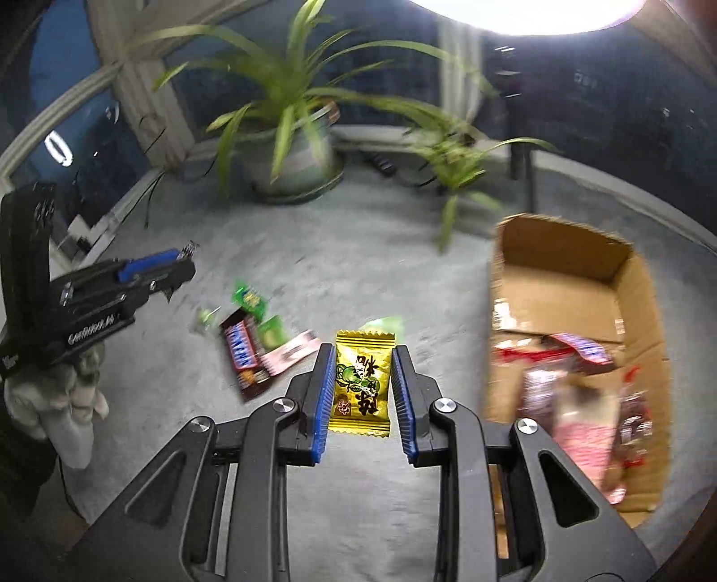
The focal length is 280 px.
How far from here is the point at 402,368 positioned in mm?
102

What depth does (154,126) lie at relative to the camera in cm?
48.6

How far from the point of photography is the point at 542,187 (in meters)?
0.321

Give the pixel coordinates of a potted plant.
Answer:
[291,152]

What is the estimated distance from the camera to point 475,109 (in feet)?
1.024

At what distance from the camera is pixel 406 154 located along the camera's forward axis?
0.399 m

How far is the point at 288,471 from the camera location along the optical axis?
0.175 meters

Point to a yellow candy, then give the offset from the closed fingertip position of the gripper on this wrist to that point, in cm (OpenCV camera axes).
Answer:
[361, 382], offset (0.0, 0.7, -1.4)

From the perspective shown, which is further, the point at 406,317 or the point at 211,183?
the point at 211,183

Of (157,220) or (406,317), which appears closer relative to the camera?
(406,317)

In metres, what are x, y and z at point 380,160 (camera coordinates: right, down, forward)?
(0.032, -0.185, 0.387)

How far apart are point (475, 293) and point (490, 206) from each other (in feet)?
0.455

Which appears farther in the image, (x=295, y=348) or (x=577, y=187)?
(x=577, y=187)

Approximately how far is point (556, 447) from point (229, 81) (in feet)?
2.283

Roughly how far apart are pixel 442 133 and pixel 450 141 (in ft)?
0.036

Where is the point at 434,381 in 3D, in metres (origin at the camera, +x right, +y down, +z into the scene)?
(0.027, 0.036, 0.094)

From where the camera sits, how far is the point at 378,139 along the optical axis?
0.422m

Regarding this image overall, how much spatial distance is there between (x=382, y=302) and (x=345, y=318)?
0.037 meters

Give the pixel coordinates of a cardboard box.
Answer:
[628,287]

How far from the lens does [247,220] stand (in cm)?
36.1

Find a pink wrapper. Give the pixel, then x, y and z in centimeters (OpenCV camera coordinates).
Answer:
(291, 353), at (-5.9, 6.1, 22.9)
